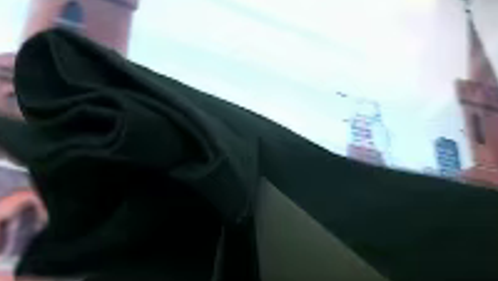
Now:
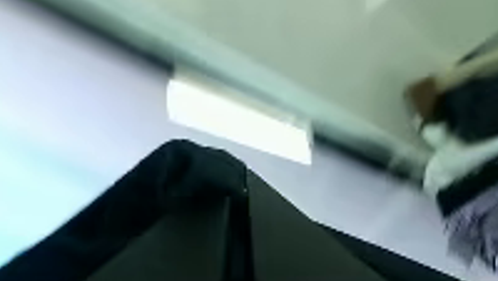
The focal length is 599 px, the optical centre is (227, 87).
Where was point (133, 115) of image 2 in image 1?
out of view
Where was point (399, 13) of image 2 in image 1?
out of view
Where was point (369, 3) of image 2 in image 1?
out of view
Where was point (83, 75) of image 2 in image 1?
out of view
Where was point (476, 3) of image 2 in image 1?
out of view
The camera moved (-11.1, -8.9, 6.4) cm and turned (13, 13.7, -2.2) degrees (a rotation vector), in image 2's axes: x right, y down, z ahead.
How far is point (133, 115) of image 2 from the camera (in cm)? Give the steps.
In image 1: out of view, so can't triangulate
Depth ≈ 84.2 cm
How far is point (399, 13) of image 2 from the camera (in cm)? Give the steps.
In image 1: out of view, so can't triangulate
Depth ≈ 119.2 cm
